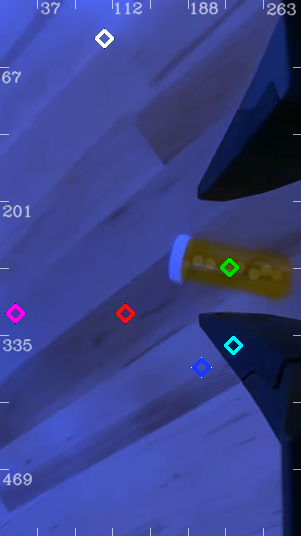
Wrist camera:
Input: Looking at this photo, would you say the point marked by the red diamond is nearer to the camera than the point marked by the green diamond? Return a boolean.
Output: False
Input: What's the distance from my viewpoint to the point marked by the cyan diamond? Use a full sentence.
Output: The camera sees the point marked by the cyan diamond at a depth of 7.8 cm.
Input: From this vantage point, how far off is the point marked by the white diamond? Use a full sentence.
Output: The z-distance from the camera to the point marked by the white diamond is 22.1 cm.
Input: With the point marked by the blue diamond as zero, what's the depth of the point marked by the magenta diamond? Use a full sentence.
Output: The distance from the camera to the point marked by the magenta diamond exceeds that to the point marked by the blue diamond by 4.7 cm.
